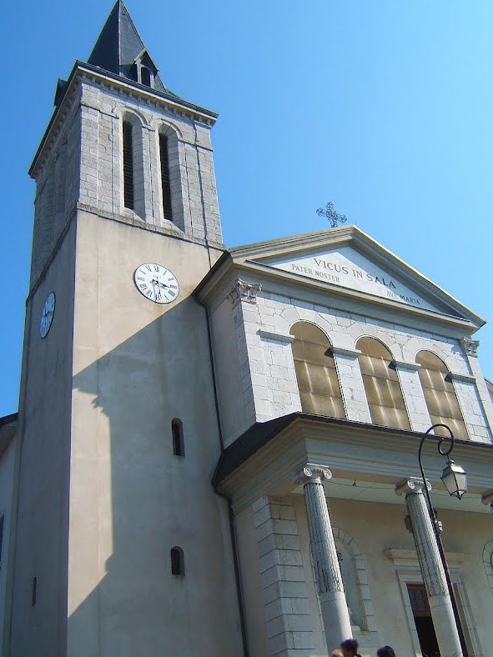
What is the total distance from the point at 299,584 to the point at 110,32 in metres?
25.8

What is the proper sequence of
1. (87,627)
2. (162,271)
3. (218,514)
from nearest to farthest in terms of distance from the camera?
1. (87,627)
2. (218,514)
3. (162,271)

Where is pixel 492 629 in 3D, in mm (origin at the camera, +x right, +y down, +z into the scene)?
(6456, 7890, 19190)

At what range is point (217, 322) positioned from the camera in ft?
71.1

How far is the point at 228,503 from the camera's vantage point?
18872mm

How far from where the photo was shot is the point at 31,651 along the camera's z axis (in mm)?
17332

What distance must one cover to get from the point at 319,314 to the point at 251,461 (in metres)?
5.99

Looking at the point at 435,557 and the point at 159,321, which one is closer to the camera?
the point at 435,557

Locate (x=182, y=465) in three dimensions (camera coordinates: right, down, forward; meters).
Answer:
(-1.68, 3.58, 18.93)

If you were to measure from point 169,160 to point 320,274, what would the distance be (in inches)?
307

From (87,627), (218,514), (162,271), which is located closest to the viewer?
(87,627)

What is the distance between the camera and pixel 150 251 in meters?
22.7

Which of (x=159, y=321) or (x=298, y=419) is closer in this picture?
(x=298, y=419)

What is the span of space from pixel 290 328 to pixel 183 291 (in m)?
3.73

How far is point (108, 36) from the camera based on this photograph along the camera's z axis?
32174mm

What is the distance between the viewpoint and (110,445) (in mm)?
18196

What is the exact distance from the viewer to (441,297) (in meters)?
25.3

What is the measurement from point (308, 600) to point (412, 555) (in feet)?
13.2

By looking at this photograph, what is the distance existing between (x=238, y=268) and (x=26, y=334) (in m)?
8.73

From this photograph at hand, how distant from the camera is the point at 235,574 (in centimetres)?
1767

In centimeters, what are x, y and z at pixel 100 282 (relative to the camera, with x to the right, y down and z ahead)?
(-425, -135, 2106)

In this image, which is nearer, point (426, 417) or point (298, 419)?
point (298, 419)

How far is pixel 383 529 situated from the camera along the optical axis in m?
18.9
